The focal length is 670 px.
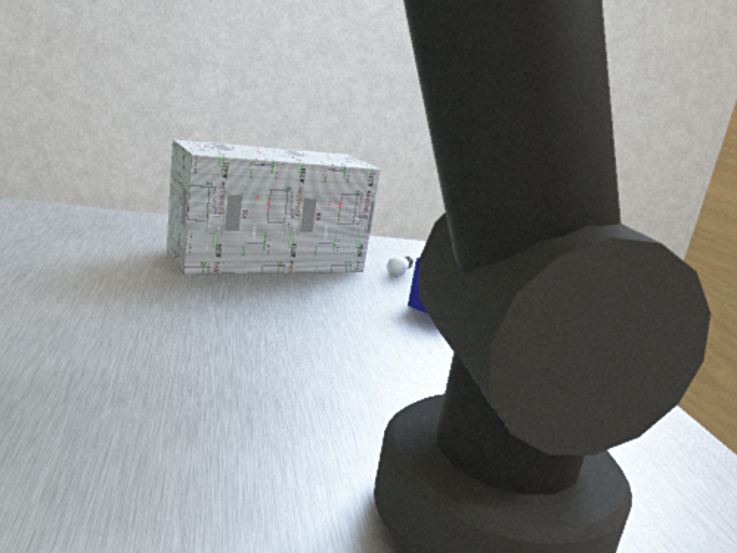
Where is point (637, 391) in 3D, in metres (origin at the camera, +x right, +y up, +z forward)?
(0.098, -0.042, 0.239)

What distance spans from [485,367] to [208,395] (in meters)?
0.193

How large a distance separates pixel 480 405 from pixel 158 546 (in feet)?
0.446

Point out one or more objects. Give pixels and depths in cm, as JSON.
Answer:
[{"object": "box", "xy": [268, 210], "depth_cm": 55.5}]

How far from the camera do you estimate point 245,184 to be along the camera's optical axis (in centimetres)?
53.8

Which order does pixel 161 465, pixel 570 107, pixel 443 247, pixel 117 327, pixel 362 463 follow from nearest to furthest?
pixel 570 107
pixel 443 247
pixel 161 465
pixel 362 463
pixel 117 327

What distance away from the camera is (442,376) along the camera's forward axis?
1.430ft

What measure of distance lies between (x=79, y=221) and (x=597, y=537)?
547 mm

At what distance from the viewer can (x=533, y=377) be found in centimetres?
22.8

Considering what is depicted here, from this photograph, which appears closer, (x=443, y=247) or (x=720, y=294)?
(x=443, y=247)

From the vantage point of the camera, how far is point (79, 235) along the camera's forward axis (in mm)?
593

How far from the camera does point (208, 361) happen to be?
40.6 centimetres

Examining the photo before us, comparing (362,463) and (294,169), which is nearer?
(362,463)

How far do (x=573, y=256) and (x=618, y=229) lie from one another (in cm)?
2.6

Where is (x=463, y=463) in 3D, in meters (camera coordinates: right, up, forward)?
(0.039, -0.077, 0.271)

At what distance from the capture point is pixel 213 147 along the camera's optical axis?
21.99 inches

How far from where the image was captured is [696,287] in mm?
228

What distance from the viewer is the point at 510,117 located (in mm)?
212
